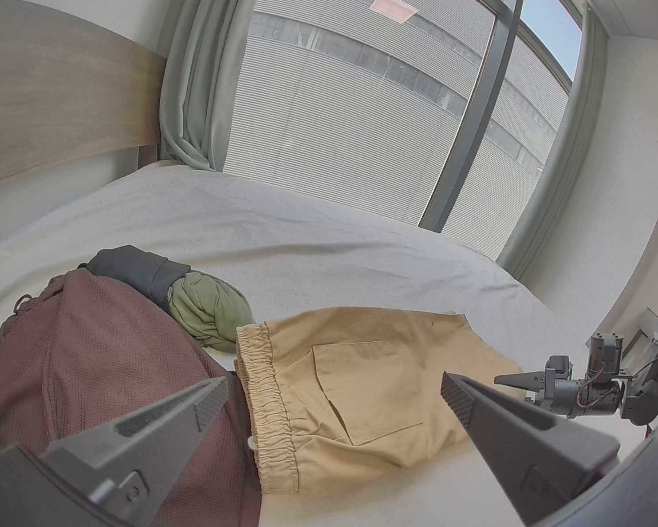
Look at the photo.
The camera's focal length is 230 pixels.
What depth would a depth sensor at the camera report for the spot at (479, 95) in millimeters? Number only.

1035

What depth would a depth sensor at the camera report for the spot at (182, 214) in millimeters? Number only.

511

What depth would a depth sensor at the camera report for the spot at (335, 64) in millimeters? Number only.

917

